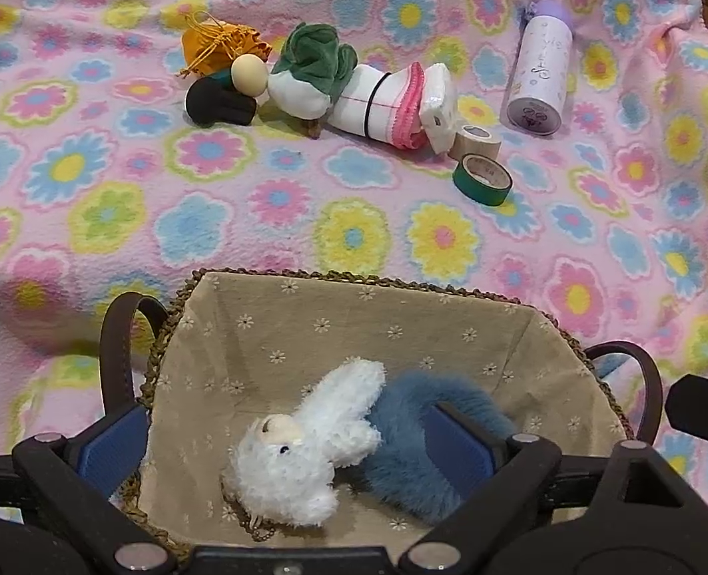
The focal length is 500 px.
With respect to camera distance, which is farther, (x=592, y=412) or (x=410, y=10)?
(x=410, y=10)

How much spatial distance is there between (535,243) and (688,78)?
308 mm

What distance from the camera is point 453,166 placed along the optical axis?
1.354 feet

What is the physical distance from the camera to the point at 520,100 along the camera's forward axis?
48.1 centimetres

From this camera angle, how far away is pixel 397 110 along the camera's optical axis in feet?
1.238

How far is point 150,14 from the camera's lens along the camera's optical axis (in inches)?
17.61

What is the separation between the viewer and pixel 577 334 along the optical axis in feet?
1.064

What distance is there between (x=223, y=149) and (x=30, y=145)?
0.154 meters

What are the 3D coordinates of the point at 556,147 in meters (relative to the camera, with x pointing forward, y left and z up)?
(0.492, -0.222, 0.150)

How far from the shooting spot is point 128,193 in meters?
0.296

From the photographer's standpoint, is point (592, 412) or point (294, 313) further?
point (294, 313)

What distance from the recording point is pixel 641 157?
1.547 ft

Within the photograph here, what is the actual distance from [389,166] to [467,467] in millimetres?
302

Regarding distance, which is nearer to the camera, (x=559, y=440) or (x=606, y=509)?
(x=606, y=509)

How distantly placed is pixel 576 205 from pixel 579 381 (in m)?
0.205

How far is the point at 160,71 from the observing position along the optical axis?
0.434m

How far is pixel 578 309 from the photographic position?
333 mm

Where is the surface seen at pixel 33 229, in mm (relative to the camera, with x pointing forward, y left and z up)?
(268, 203, 39)

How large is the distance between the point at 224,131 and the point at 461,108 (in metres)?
0.272

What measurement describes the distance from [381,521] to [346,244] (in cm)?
16.8

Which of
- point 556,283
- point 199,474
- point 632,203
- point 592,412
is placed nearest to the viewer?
point 199,474

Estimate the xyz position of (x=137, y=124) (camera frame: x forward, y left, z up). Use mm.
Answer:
(343, 164, 128)

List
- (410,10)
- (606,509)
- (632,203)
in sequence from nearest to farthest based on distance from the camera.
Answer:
1. (606,509)
2. (632,203)
3. (410,10)
